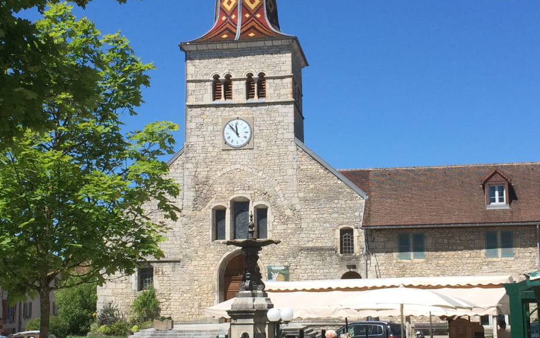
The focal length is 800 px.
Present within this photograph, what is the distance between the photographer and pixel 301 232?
35724 millimetres

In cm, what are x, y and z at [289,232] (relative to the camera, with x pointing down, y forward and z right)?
(284, 3591, 87)

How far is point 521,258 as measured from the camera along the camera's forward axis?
34069mm

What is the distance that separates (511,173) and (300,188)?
394 inches

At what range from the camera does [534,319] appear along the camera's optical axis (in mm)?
26682

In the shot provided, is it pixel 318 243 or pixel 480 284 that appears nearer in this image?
pixel 480 284

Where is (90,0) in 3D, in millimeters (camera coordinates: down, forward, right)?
(-1469, 7012, -1566)

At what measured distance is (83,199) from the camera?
455 inches

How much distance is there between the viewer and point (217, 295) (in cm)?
3561

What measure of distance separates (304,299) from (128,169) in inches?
199

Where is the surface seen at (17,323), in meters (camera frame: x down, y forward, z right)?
(8.98, 46.93, -14.67)

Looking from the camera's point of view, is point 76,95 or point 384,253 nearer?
point 76,95

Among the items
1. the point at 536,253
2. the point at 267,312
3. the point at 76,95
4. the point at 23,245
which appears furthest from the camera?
the point at 536,253

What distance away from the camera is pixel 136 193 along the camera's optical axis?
11.9m

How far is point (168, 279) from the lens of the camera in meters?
36.2

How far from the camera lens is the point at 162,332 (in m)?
33.8

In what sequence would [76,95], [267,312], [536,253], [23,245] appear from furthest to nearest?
[536,253] > [267,312] > [23,245] > [76,95]

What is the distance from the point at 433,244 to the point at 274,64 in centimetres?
1109

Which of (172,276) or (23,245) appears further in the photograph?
(172,276)

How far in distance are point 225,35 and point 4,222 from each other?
28408 mm

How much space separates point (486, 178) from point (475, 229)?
2.57 m

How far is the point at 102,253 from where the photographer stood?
1164 centimetres

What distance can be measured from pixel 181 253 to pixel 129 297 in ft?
10.1
